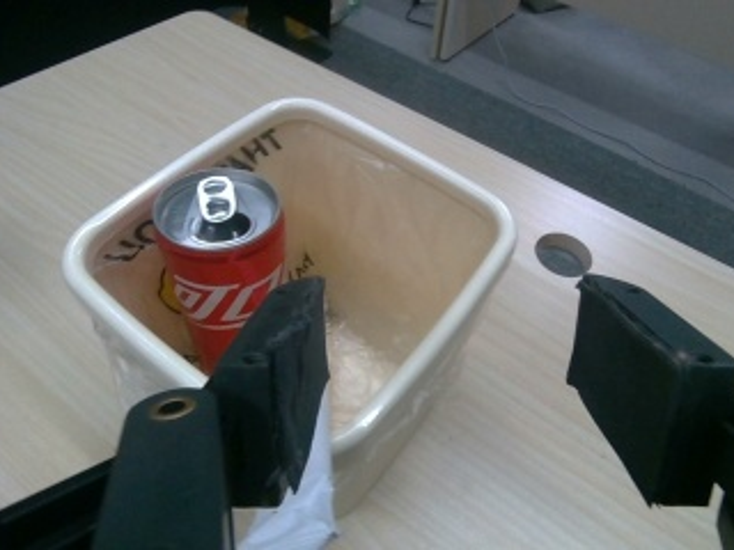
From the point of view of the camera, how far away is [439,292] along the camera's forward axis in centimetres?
30.8

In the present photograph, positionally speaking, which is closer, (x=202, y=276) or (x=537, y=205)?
(x=202, y=276)

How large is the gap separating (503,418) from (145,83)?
489 mm

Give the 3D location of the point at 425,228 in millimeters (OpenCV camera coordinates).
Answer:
(34, -27, 282)

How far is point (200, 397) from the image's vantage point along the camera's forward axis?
67 mm

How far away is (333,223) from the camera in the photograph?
1.084 ft

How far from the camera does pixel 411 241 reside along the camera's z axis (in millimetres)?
297

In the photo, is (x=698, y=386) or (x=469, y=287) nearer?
(x=698, y=386)

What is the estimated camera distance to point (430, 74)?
1747mm

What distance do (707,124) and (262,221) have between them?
1.956 meters

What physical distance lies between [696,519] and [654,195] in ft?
4.502

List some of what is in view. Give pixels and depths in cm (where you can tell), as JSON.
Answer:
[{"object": "bin", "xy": [402, 143]}, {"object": "can", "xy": [221, 260], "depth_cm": 21.3}]

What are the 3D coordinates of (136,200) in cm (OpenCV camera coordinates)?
(-10.5, -3.4, 23.6)

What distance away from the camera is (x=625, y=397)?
0.078m

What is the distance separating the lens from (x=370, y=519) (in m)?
0.290

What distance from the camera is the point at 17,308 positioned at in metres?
0.372

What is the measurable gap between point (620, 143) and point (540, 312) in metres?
1.452

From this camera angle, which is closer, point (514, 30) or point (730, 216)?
point (730, 216)
